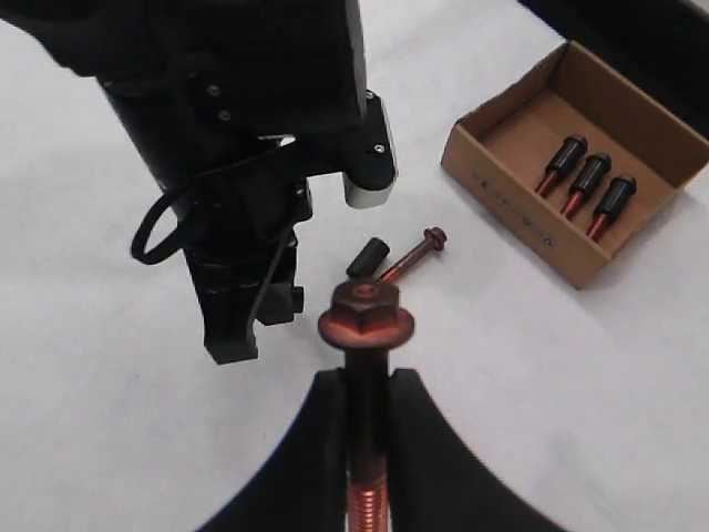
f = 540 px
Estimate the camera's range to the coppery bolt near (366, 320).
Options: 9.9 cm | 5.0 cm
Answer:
9.9 cm
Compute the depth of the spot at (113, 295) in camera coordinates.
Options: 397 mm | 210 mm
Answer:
397 mm
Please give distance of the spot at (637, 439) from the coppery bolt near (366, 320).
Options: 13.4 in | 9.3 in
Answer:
13.4 in
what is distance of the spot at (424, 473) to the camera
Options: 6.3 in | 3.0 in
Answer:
3.0 in
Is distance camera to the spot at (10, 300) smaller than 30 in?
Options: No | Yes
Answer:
Yes
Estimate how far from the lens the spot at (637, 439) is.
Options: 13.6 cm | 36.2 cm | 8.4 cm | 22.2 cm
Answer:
36.2 cm
